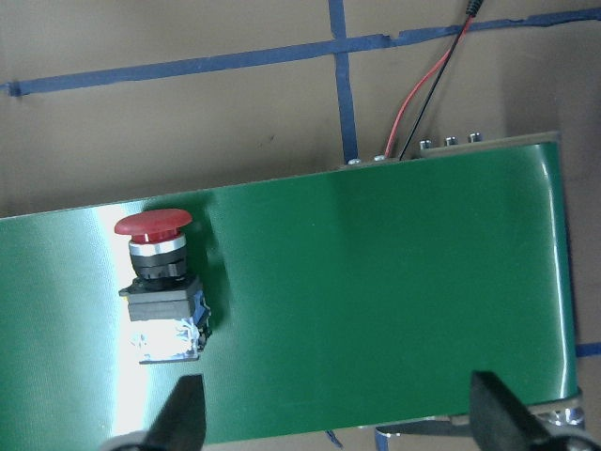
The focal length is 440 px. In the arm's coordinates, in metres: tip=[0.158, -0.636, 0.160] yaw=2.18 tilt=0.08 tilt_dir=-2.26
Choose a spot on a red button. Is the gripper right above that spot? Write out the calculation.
Red button: at (155, 225)
Spot straight below the gripper: (327, 318)
Error right in the image ≈ -0.089 m
Error up in the image ≈ 0.057 m
Image right, in the arm's axes = (cos(yaw), sin(yaw)) = (cos(2.18), sin(2.18)) = (-0.572, 0.820)
Image up, in the arm's axes = (-sin(yaw), cos(yaw)) = (-0.820, -0.572)
Move = error right × image right + error up × image up = -0.089 × (-0.572, 0.820) + 0.057 × (-0.820, -0.572) = (0.004, -0.106) m
Goal = tip + move = (0.158, -0.636) + (0.004, -0.106) = (0.162, -0.742) m
Distance to move = √(0.004² + (-0.106)²) = 0.106 m
Lined up (within 0.02 m)? 0.106 ≥ 0.02, so no
